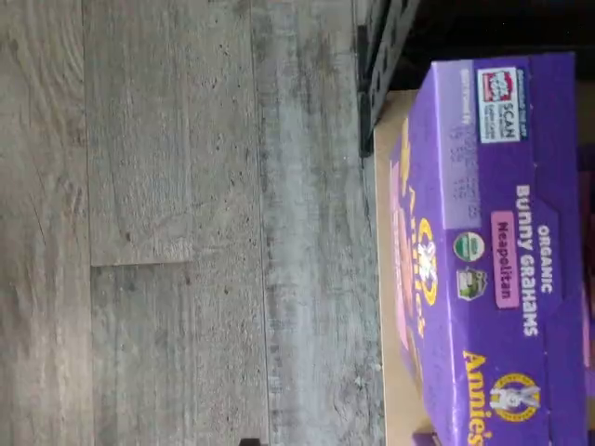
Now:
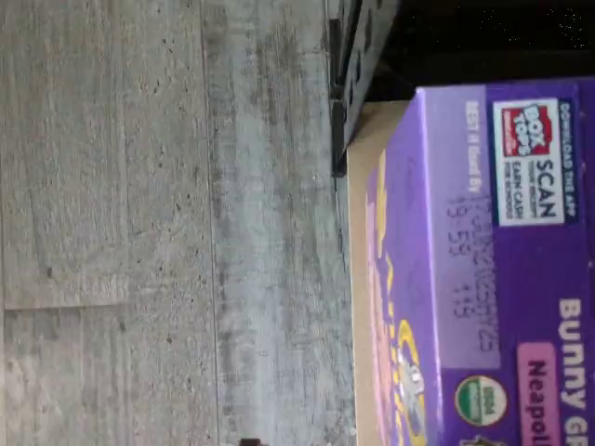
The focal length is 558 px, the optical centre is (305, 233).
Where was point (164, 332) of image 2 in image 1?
[221, 284]
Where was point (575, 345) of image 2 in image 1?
[526, 212]
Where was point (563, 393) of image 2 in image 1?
[519, 241]
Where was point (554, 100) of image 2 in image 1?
[514, 68]
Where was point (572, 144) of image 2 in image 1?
[524, 94]
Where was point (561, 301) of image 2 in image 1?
[517, 186]
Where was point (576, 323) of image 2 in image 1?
[527, 199]
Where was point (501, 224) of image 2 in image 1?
[482, 142]
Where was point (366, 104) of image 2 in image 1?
[389, 92]
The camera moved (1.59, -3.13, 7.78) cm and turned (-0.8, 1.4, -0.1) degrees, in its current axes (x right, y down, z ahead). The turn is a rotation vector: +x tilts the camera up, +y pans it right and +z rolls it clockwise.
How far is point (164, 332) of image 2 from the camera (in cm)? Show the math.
Same point in image 1: (221, 284)
Lens distortion: small
Corrected for the turn = (221, 284) rotated by (0.8, -1.4, 0.1) degrees = (207, 276)
Shift in y = 276 - 332 = -56 px
Pixels from centre = 276 - 233 = 43 px
Depth = (focal length * move down - pixels from centre * move ahead) / shift = (558 * (-3.13) - 43 * 7.78) / (-56) = (-1746.54 - 334.54) / (-56) = -2081.08 / (-56) = 37.2 cm
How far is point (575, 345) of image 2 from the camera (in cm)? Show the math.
Same point in image 1: (526, 212)
Lens distortion: small
Corrected for the turn = (526, 212) rotated by (0.8, -1.4, 0.1) degrees = (511, 205)
Shift in y = 205 - 345 = -140 px
Pixels from centre = 205 - 233 = -28 px
Depth = (focal length * move down - pixels from centre * move ahead) / shift = (558 * (-3.13) - (-28) * 7.78) / (-140) = (-1746.54 - (-217.84)) / (-140) = -1528.7 / (-140) = 10.9 cm
